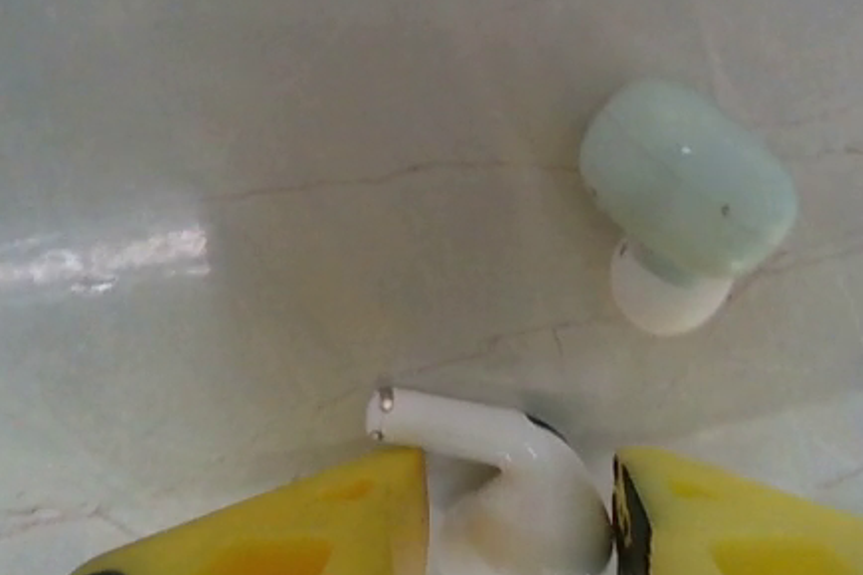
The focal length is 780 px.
> If a gradient fades the image to black at its bottom edge, which of the white earbud seen at (521,514) or the pale green earbud seen at (687,191) would be dimmed more?
the white earbud
> Viewed upside down, would the white earbud seen at (521,514) look lower in the photo than the pale green earbud seen at (687,191)?
no
> After rotating this photo by 180 degrees, is the pale green earbud seen at (687,191) to the right or left of the white earbud seen at (521,514)?
left
> For the pale green earbud seen at (687,191) to come late in a sideways sweep across the picture, which side should the sweep start on, right or left?
left
